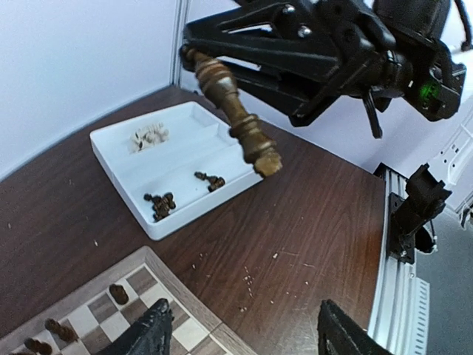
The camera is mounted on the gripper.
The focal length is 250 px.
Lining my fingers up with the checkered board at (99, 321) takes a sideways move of one hundred sixty-seven millimetres to the left.
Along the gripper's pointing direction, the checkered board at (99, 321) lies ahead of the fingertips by seventy-five millimetres.
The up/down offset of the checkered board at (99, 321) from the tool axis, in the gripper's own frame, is one hundred forty-eight millimetres down.
